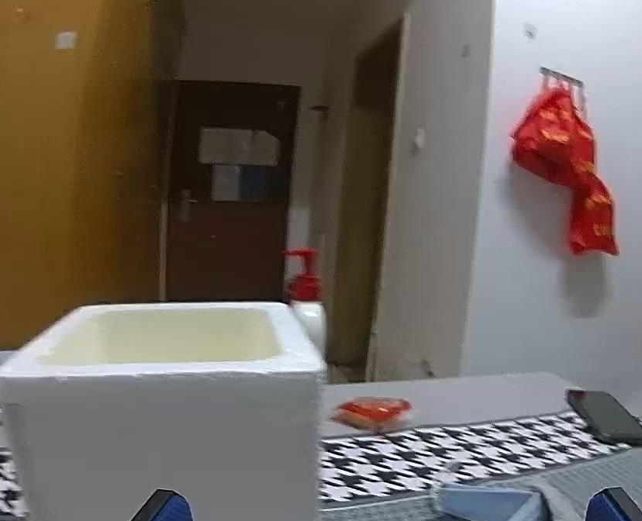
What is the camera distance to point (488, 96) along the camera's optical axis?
1.462m

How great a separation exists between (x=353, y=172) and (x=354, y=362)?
4.023 ft

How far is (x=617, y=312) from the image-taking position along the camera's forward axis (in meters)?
1.681

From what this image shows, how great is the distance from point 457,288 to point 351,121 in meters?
1.712

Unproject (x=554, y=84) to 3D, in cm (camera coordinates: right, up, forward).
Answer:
(80.5, 67.8, 150.4)

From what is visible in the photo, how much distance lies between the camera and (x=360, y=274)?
3.033 metres

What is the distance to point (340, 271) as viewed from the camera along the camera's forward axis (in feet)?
10.001

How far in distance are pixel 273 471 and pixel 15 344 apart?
147.1cm

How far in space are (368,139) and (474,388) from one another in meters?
2.484

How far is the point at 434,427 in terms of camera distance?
0.516m

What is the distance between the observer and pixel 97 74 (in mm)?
1402

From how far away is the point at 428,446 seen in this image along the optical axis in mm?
474

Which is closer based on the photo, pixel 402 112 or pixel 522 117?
pixel 522 117

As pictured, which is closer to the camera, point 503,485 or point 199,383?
point 199,383

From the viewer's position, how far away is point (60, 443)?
200 millimetres

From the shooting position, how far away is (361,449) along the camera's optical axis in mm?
464

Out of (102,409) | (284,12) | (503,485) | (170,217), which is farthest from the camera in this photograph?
(170,217)

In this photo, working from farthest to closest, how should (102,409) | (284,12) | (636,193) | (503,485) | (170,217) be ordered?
1. (170,217)
2. (284,12)
3. (636,193)
4. (503,485)
5. (102,409)

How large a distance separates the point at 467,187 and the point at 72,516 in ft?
5.117

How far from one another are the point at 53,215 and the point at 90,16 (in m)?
0.638

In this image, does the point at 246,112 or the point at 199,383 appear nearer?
the point at 199,383

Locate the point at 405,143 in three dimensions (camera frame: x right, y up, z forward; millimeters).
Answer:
(373, 547, 2130)

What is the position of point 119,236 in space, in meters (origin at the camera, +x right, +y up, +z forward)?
(-0.942, 0.142, 2.107)
